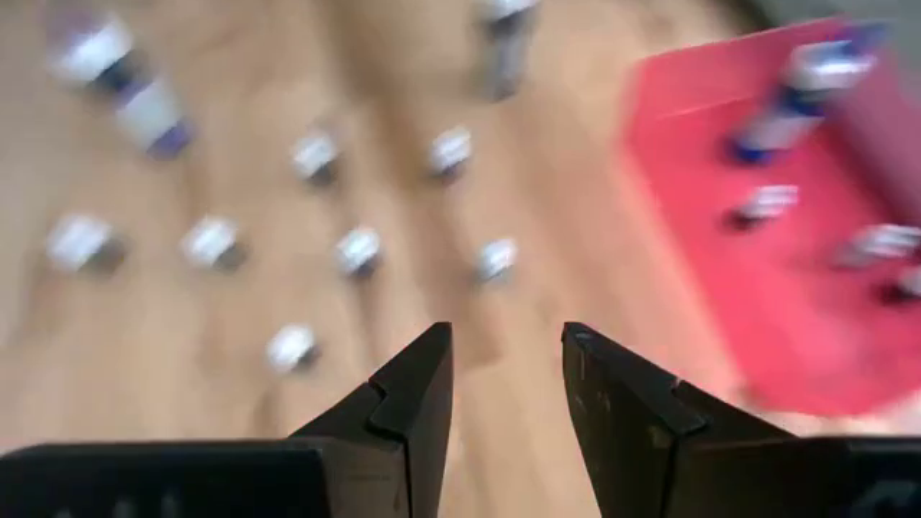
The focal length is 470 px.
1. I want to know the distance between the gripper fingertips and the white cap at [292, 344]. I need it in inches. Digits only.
7.7
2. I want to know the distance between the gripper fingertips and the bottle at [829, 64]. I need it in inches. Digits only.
12.2
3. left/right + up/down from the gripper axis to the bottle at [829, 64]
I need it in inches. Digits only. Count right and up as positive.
[8.4, 2.7]
